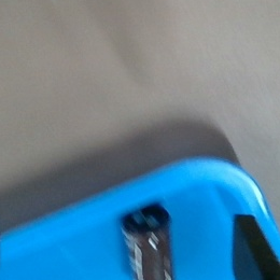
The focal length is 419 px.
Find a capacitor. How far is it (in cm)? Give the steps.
Location: (149, 256)
Edge pixels: (130, 260), (171, 258)
Span in the image = √((171 − 130)² + (260 − 258)²) = 41 px
Real span ≈ 2.4 cm
Distance from the camera = focal length × real span ÷ span in the image = 419 × 2.4 ÷ 41 = 24.5 cm
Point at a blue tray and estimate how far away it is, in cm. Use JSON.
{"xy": [202, 189], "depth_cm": 26.3}
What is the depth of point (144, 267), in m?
0.247
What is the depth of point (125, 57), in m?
0.238
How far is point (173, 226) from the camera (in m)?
0.271
